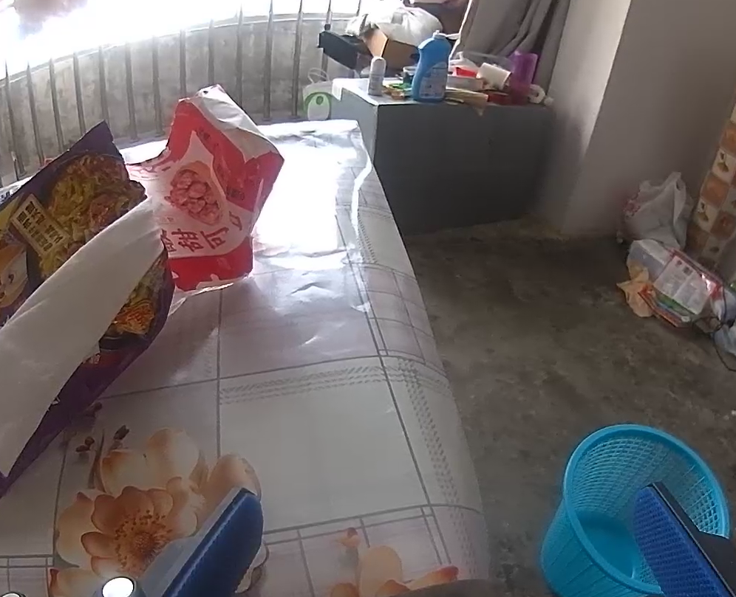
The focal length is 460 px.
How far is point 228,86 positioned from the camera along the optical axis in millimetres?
2164

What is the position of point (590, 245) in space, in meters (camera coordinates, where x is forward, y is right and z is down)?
(1.383, 0.728, -0.197)

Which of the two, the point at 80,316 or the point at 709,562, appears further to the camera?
the point at 80,316

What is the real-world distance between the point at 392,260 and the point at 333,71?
7.285 ft

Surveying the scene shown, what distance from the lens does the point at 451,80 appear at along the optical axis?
1.151 metres

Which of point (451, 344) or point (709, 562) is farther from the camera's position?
point (451, 344)

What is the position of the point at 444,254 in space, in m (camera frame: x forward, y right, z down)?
(1.267, 0.212, -0.127)

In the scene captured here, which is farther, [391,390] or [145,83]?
[145,83]

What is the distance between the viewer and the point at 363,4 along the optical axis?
79.75 inches

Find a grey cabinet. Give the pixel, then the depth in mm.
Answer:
[462, 156], 1223 mm

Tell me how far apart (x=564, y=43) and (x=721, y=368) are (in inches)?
44.39

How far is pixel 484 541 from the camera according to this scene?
0.202 m

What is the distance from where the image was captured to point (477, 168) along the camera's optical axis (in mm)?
1271

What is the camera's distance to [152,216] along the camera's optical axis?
0.232 meters

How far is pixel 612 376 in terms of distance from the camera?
35.96 inches

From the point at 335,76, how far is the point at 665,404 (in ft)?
7.217

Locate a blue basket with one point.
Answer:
(624, 511)

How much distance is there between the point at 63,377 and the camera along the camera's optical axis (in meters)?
0.202

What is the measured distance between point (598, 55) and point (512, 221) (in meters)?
0.634
